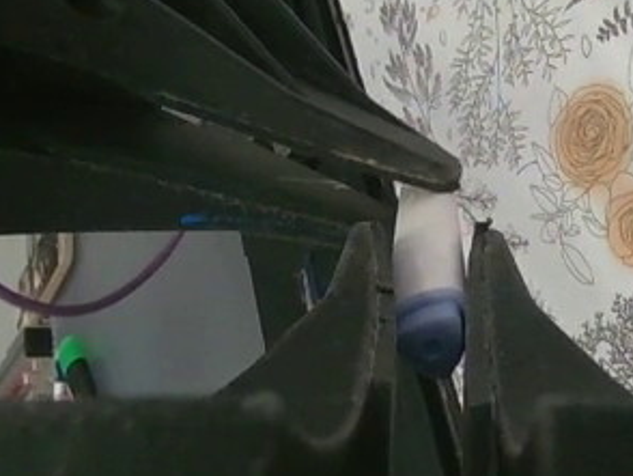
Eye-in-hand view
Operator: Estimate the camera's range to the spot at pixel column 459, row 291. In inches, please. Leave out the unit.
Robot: 5.0
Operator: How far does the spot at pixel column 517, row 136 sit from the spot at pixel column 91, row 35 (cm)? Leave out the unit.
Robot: 22.7
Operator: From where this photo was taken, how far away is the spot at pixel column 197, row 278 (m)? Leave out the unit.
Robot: 0.600
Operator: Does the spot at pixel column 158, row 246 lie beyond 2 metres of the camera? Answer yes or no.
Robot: no
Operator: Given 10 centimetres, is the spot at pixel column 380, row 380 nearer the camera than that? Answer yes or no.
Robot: yes
